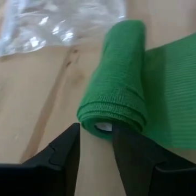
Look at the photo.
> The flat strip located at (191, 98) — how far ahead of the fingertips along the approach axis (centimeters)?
~2.7 cm.
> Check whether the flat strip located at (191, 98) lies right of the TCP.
Yes.
